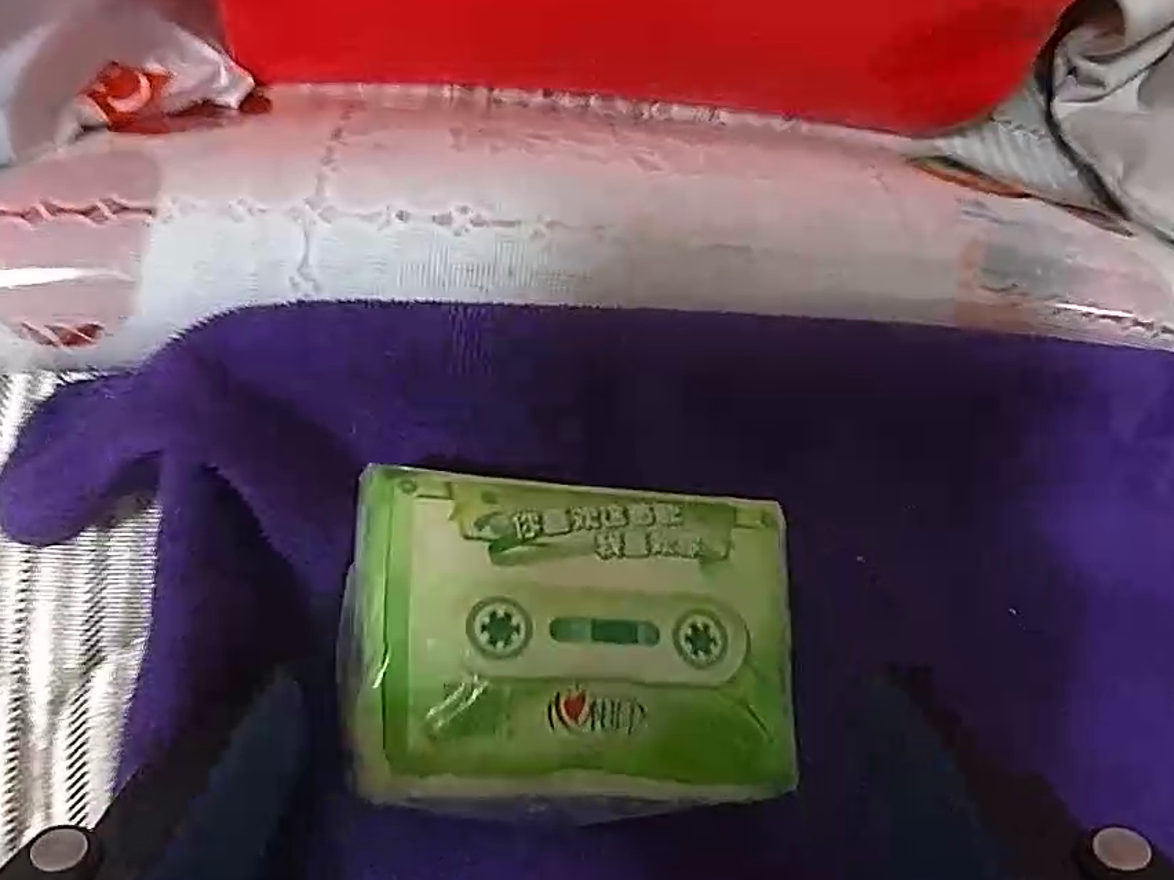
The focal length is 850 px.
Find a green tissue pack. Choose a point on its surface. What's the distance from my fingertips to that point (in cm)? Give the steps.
Where the fingertips would meet: pixel (588, 671), depth ≈ 13.1 cm
Green tissue pack: pixel (576, 652), depth ≈ 12.8 cm
Forward = object depth − fingertip depth = 12.8 − 13.1 = -0.3 cm
Right of the fingertips ≈ -0.2 cm
Down from the fingertips ≈ -0.4 cm
Total distance = √(forward² + right² + down²) = √((-0.3)² + (-0.2)² + (-0.4)²) = 0.5 cm
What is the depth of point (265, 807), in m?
0.09
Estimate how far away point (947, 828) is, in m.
0.08
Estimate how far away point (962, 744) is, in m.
0.09
